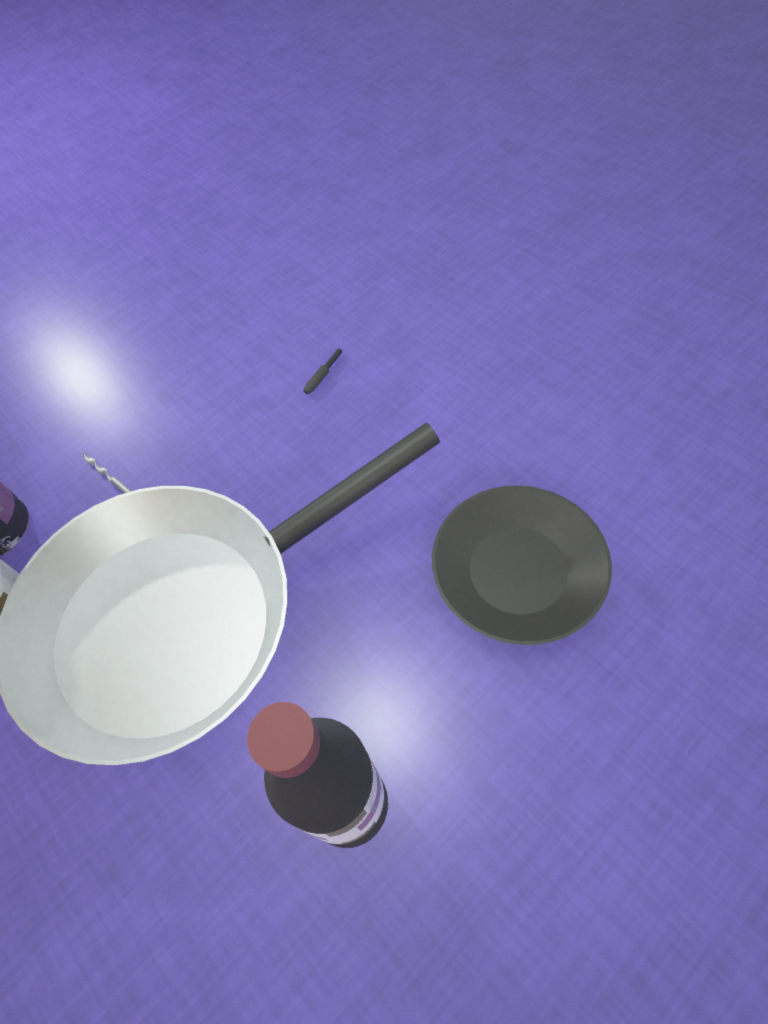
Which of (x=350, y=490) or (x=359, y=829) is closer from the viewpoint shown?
(x=359, y=829)

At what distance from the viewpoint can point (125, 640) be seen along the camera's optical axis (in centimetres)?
56.8

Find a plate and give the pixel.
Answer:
(521, 565)

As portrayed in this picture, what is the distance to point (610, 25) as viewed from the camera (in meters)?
1.03

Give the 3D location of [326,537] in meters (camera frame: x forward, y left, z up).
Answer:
(0.608, 0.053, -0.024)

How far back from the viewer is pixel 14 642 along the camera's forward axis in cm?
54.3

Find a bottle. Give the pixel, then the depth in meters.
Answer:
(318, 775), 0.320 meters

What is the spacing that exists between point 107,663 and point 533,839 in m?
0.37

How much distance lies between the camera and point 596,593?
53.9 centimetres

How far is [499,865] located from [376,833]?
0.291 feet

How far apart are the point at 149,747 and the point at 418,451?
31.7 cm

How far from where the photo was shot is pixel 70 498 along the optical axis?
2.150 ft

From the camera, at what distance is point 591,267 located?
0.76 metres

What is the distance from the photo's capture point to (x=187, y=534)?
61.8 centimetres

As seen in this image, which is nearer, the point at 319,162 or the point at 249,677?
the point at 249,677

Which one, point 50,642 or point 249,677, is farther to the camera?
point 50,642

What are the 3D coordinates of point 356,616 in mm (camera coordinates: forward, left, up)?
(566, 24, -90)

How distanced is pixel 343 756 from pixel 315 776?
0.104 feet

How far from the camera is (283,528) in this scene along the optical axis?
56.2 cm
